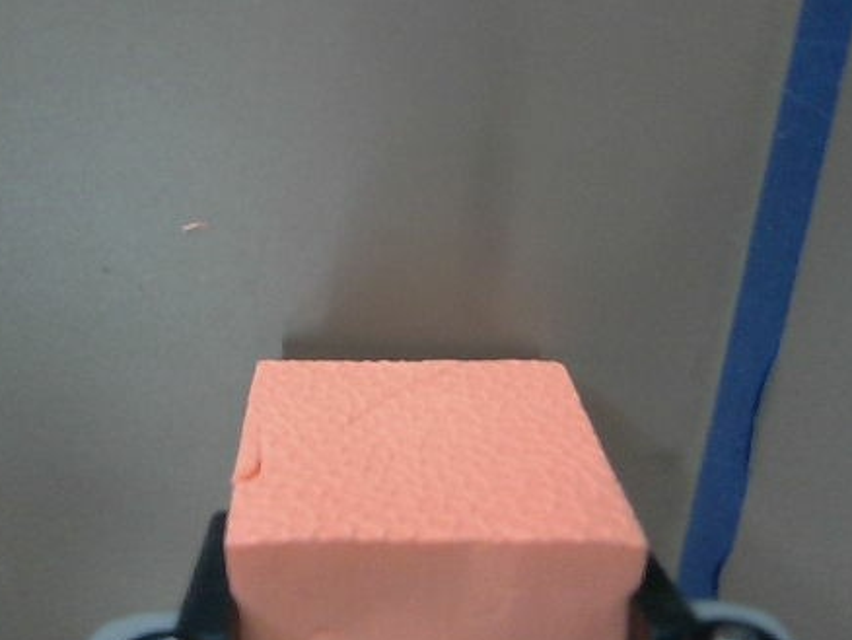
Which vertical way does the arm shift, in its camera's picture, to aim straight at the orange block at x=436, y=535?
Camera frame says up.
